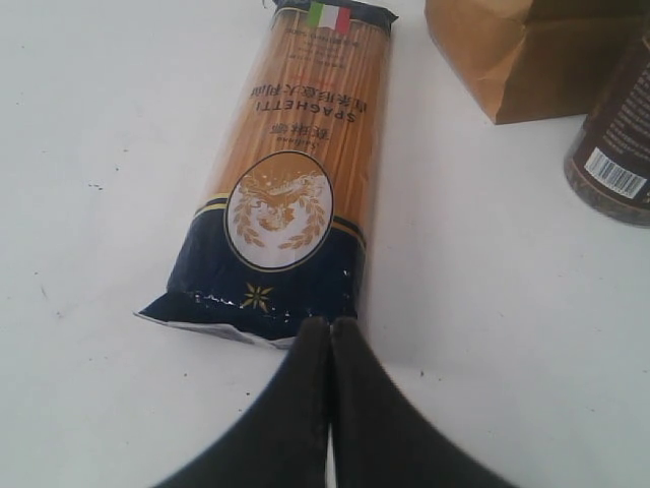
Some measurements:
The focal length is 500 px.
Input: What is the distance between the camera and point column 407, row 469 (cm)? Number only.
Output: 6.2
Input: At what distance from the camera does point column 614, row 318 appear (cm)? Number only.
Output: 24.6
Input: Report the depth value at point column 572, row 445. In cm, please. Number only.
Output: 20.8
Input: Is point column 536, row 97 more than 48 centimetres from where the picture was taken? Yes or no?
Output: no
